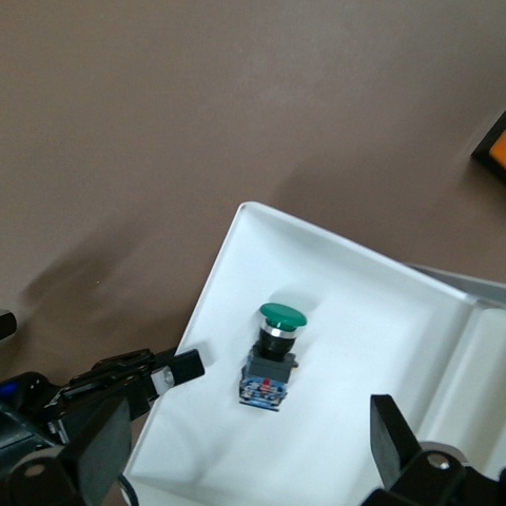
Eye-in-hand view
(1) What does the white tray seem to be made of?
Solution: Smooth plastic
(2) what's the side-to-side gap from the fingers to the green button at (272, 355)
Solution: 0.4 in to the right.
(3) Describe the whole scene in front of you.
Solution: A white tray sits on a plain brown surface, and a push button with a green cap and a dark body lies inside it. Black gripper parts show at the lower left and lower right. Part of an orange object with a black edge is visible at the right side.
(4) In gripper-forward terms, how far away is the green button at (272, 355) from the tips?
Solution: 6.0 in.
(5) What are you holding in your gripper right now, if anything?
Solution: Nothing; the jaws look empty
